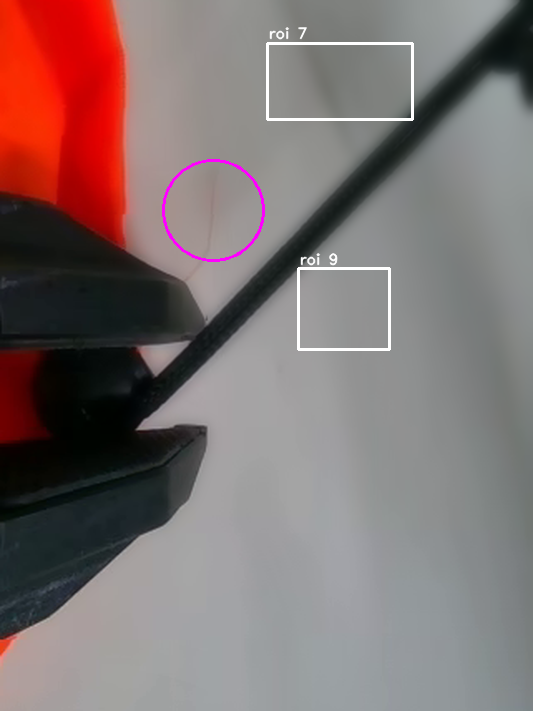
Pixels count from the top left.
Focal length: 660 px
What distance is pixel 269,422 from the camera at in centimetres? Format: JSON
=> {"result_cm": 12}
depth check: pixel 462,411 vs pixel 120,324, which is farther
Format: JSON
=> {"result": "pixel 462,411"}
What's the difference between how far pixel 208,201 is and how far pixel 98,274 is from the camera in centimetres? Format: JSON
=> {"result_cm": 5}
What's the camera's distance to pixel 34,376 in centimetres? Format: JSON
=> {"result_cm": 9}
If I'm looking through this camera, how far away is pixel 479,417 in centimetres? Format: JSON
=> {"result_cm": 16}
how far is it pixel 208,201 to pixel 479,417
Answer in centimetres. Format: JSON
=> {"result_cm": 9}
